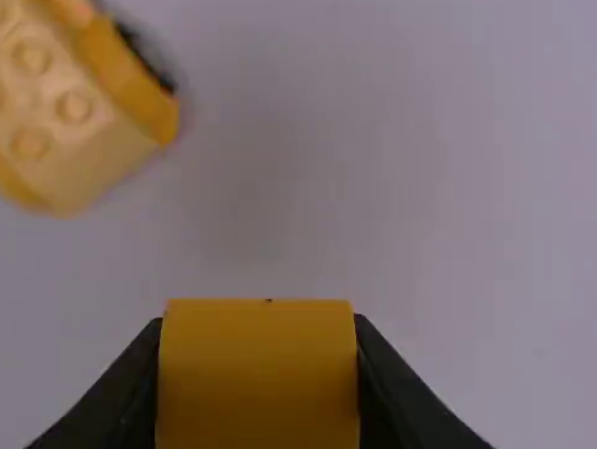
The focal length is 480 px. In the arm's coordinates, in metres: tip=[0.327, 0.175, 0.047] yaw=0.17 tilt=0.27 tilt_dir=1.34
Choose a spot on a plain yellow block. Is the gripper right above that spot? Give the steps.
Plain yellow block: at (258, 384)
Going straight down, the gripper lands at: (263, 343)
Gap right in the picture ≈ -0.002 m
Gap up in the picture ≈ 0.003 m
Picture right, in the arm's axes = (cos(yaw), sin(yaw)) = (cos(0.17), sin(0.17)) = (0.986, 0.169)
Picture up, in the arm's axes = (-sin(yaw), cos(yaw)) = (-0.169, 0.986)
Move = gap right × picture right + gap up × picture up = -0.002 × (0.986, 0.169) + 0.003 × (-0.169, 0.986) = (-0.002, 0.003) m
New position = tip + move = (0.327, 0.175) + (-0.002, 0.003) = (0.325, 0.178) m
Length of the move = √((-0.002)² + 0.003²) = 0.004 m
Lined up (within 0.02 m)? 0.004 < 0.02, so yes
